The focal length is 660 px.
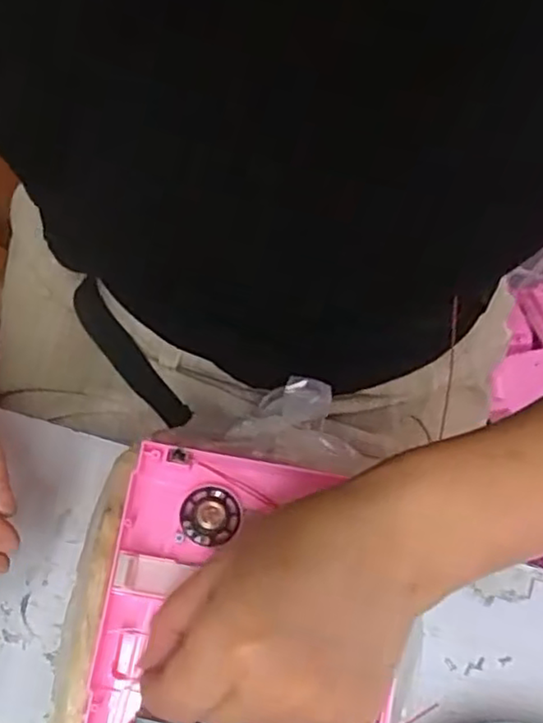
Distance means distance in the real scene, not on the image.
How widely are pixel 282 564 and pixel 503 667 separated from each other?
17.8 cm

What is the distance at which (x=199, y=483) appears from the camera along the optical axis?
1.017 feet

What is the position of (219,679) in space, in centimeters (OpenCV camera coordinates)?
(-1.6, 10.8, 20.8)

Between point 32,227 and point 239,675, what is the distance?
376 millimetres

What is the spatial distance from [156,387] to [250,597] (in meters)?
0.240

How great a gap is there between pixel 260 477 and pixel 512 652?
160 mm

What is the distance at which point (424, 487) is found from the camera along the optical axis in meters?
0.252

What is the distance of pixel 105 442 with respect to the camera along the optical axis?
1.166ft

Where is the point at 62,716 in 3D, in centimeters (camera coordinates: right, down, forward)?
(-9.3, 16.0, 26.1)

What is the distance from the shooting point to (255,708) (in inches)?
8.21

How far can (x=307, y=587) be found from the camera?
21.9 cm

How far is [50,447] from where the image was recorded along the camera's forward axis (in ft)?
1.149

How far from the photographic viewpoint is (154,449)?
0.306 metres

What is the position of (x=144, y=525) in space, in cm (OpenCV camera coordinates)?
(-6.0, 7.8, 30.1)

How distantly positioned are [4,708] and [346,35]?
500 mm

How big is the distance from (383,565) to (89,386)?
0.253m

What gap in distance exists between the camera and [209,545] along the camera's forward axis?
29.9 cm

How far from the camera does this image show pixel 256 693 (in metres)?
0.207
